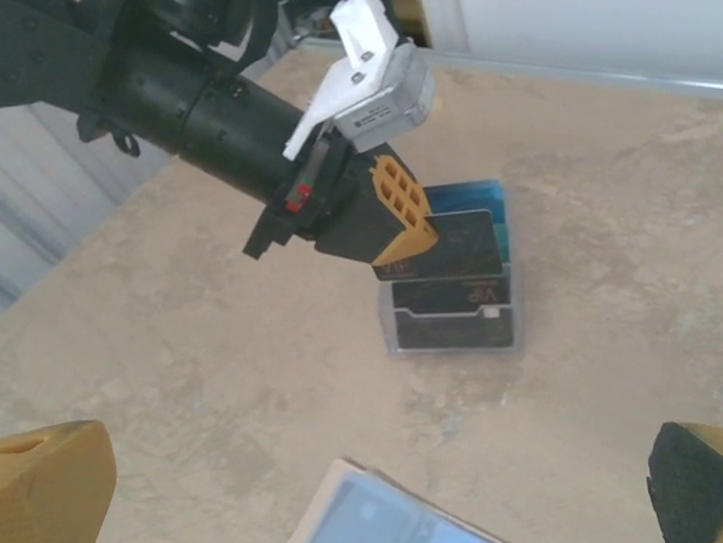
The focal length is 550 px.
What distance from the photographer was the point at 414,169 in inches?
22.74

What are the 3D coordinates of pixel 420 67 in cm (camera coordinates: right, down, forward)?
(2.8, -9.6, 25.2)

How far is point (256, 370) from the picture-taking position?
0.481 m

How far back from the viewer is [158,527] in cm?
42.0

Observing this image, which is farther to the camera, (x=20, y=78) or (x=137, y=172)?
(x=137, y=172)

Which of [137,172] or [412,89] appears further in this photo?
[137,172]

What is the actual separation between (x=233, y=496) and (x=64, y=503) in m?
0.360

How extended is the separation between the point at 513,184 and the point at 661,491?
1.489 ft

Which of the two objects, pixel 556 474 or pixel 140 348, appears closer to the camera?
pixel 556 474

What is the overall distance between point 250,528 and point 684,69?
64.3cm

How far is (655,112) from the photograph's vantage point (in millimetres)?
515

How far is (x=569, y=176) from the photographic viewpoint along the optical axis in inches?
19.72

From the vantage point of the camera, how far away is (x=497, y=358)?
0.413 m

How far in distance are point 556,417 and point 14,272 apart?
680mm

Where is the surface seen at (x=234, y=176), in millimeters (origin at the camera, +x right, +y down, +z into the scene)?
(-68, -51, 293)

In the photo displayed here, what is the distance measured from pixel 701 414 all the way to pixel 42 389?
0.575m

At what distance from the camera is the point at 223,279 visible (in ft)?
1.861

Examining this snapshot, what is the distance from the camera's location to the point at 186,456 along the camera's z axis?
0.450 m

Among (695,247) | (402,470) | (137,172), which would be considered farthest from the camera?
(137,172)

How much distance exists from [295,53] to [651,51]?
0.503 m

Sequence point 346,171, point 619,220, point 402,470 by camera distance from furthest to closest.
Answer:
point 619,220 → point 402,470 → point 346,171

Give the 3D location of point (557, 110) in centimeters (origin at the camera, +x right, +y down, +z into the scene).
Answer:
(20.8, -17.1, 56.4)

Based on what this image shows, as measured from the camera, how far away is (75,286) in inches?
25.34
